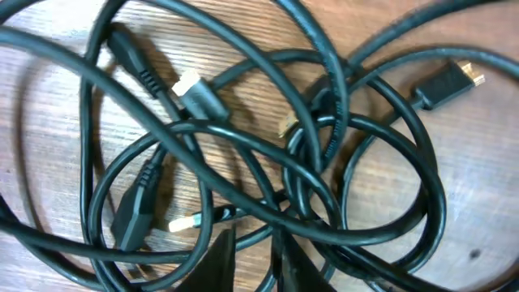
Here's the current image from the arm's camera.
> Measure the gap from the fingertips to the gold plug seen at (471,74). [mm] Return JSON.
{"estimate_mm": 129}
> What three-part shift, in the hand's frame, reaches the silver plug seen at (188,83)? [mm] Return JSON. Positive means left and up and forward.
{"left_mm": 31, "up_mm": 47, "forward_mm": 47}
